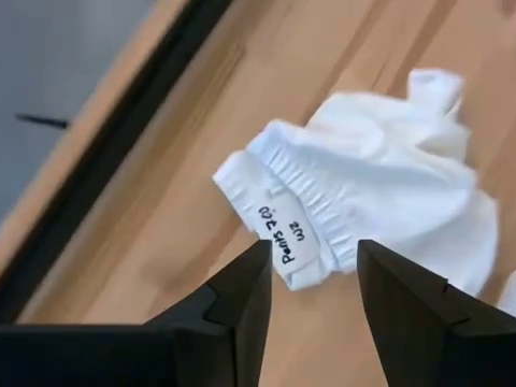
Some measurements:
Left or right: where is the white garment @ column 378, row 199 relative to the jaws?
Right.

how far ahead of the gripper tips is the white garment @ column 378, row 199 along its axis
Roughly 0.120 m.

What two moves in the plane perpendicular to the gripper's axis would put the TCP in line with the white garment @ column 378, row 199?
Right: 0.049 m / down: 0.025 m.

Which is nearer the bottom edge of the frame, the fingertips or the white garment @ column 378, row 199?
The fingertips.

